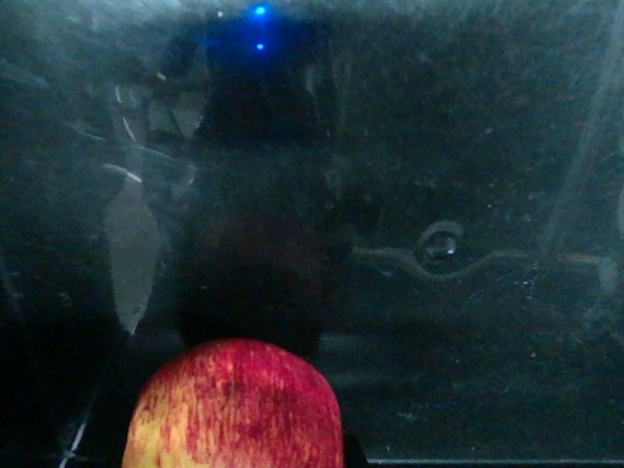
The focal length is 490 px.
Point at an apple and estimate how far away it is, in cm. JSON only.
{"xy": [235, 450], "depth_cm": 11.8}
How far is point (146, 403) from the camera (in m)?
0.133
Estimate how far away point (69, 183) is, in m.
0.152
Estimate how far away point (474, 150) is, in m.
0.144
